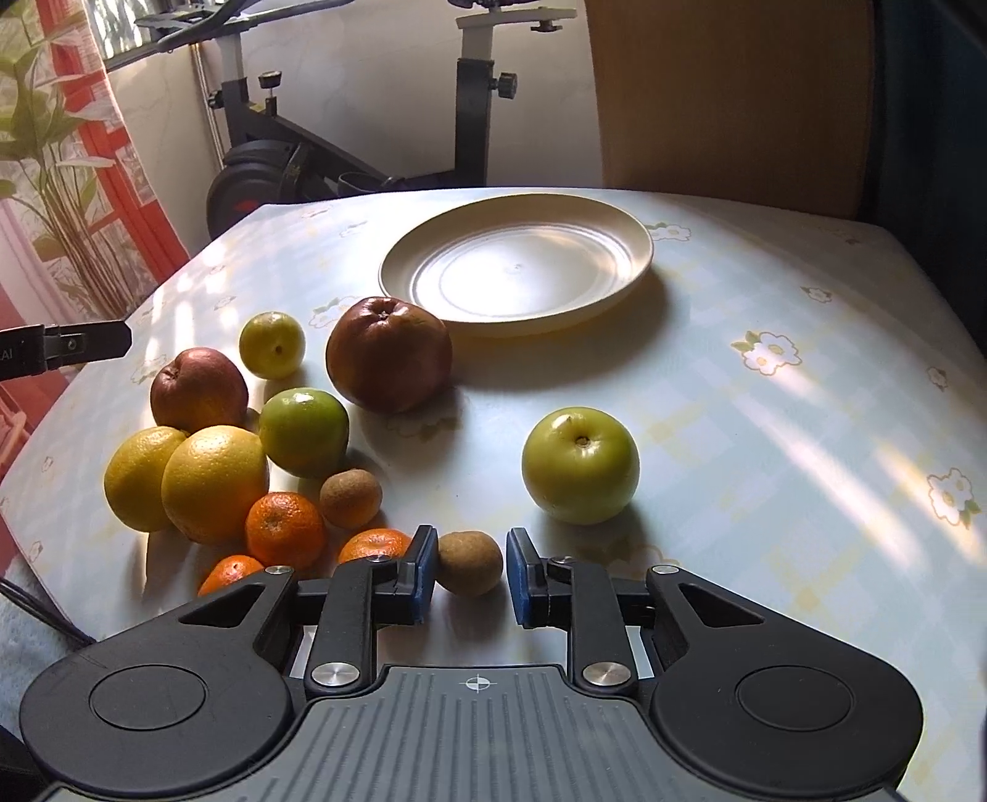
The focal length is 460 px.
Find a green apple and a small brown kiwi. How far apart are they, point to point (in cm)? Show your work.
Green apple: at (580, 463), depth ≈ 16.4 cm
Small brown kiwi: at (470, 564), depth ≈ 13.7 cm
Offset in the image plane ≈ 4.9 cm
Depth offset = 16.4 - 13.7 = 2.7 cm
Total distance = √(offset in the image plane² + depth offset²) = √(4.9² + 2.7²) = 5.6 cm
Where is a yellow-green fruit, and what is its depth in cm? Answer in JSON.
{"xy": [131, 480], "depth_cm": 19.3}
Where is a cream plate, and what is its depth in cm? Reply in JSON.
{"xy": [509, 266], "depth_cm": 32.9}
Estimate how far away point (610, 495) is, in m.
0.164
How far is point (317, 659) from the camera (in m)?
0.061
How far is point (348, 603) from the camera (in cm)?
7.9
